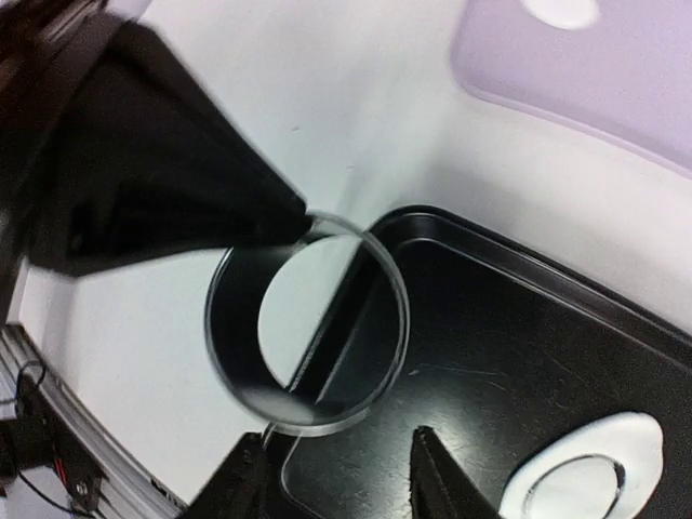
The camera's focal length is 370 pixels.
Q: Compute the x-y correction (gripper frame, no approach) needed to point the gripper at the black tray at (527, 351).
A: right 0.116 meters, down 0.051 meters
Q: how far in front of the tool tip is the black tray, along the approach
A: 0.094 meters
